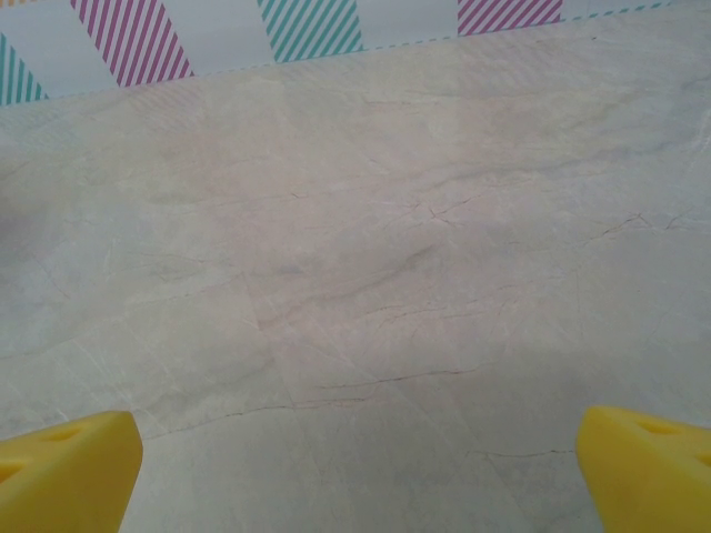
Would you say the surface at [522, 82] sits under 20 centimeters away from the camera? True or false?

False

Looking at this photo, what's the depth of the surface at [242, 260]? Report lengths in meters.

0.241 meters

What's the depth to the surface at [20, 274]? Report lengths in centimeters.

26.7 centimeters

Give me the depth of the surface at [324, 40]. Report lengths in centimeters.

40.9 centimeters

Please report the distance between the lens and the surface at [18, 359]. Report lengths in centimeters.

22.3 centimeters

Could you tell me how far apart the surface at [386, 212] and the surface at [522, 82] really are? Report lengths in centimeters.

15.7 centimeters

